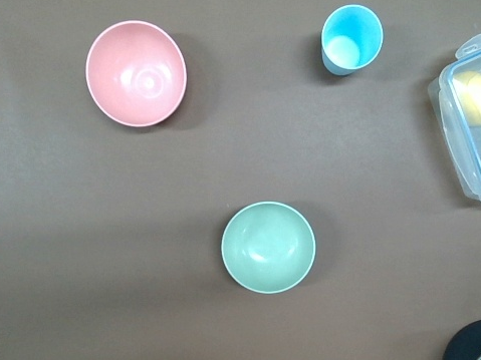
The span of the green bowl from edge to edge is 140 mm.
The distance from the camera to the green bowl comes out to 604 mm.
